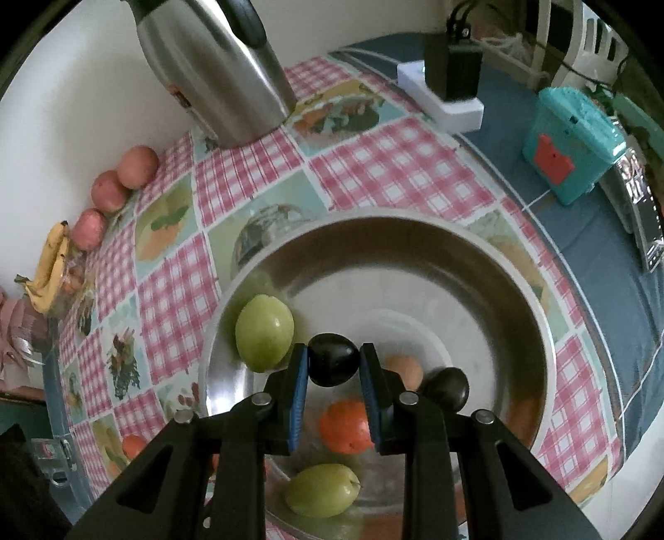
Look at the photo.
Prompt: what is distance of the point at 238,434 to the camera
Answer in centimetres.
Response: Its depth is about 6.2 cm.

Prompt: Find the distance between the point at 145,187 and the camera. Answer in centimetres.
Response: About 30.9 cm.

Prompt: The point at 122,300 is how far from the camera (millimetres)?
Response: About 252 mm from the camera.

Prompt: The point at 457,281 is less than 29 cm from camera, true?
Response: yes

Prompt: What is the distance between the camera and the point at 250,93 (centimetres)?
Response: It's about 20.5 cm away.

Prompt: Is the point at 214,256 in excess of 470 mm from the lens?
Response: no

